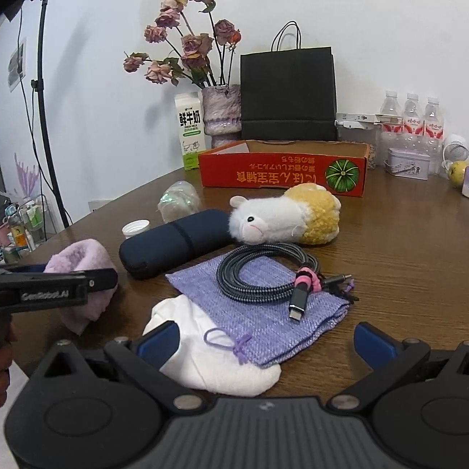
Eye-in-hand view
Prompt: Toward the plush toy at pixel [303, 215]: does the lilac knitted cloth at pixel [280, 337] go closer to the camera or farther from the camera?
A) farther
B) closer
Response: A) farther

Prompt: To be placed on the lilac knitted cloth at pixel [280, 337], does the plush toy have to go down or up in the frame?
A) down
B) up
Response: A) down

